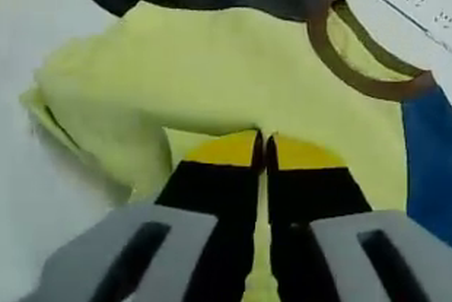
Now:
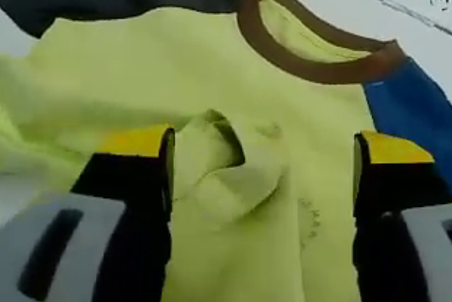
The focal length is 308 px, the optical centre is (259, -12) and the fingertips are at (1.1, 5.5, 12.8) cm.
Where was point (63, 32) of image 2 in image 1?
[146, 17]
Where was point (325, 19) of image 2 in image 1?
[379, 42]
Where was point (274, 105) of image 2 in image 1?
[332, 110]
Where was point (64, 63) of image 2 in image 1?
[148, 48]
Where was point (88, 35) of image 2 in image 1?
[171, 24]
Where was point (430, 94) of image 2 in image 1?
[448, 118]
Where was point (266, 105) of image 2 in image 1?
[325, 109]
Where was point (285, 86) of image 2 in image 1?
[341, 95]
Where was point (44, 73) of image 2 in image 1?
[126, 55]
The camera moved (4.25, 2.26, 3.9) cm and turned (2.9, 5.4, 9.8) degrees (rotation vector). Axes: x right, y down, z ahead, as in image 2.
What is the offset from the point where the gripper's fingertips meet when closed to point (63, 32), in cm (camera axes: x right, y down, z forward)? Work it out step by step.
Same point in image 1: (146, 17)
Lens distortion: too large to triangulate
Estimated depth: about 22.6 cm
Right of the camera: about -17.0 cm
Down from the camera: about 3.8 cm
Offset = (right, down, depth) - fingertips = (-17.0, 3.8, 22.6) - (1.1, 5.5, 12.8) = (-18.1, -1.7, 9.8) cm
Between the fingers? no
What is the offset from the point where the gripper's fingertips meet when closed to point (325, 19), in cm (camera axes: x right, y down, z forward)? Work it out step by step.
Same point in image 1: (379, 42)
Lens distortion: too large to triangulate
Estimated depth: about 25.1 cm
Right of the camera = (x - centre x) * depth / focal length = (325 - 259) * 25.1 / 308 = 5.4 cm
Down from the camera = (y - centre y) * depth / focal length = (19 - (-12)) * 25.1 / 308 = 2.5 cm
Offset = (right, down, depth) - fingertips = (5.4, 2.5, 25.1) - (1.1, 5.5, 12.8) = (4.3, -3.0, 12.3) cm
Between the fingers? no
